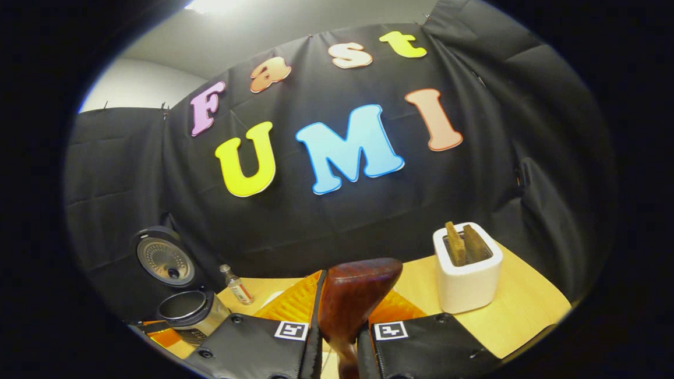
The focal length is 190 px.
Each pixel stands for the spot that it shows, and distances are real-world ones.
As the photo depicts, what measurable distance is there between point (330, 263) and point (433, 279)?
0.406 meters

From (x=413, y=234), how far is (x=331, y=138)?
1.679 ft

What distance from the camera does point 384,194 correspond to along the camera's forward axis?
650 millimetres

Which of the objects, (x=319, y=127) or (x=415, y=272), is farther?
(x=319, y=127)

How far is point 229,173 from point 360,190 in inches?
21.74

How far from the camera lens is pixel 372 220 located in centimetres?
65.9

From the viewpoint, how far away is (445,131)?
23.84 inches

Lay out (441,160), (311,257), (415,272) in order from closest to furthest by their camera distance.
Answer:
(415,272) < (441,160) < (311,257)

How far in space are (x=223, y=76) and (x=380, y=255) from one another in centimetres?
129.7

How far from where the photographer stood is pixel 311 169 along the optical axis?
0.681 meters

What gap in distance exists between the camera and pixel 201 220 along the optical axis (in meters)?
0.759

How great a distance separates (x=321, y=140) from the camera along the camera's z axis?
2.203ft

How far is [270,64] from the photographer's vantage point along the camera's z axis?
0.679 metres

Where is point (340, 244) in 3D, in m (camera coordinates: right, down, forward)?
(0.013, 0.237, 0.682)

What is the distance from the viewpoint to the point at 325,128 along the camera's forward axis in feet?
2.190

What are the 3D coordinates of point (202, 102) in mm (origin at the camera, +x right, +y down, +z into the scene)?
(-750, -553, 724)

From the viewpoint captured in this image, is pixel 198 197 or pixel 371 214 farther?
pixel 198 197

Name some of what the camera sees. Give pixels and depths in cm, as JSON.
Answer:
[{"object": "wooden spoon", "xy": [353, 305], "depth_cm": 5.5}, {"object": "white holder", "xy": [467, 274], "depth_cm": 23.2}]
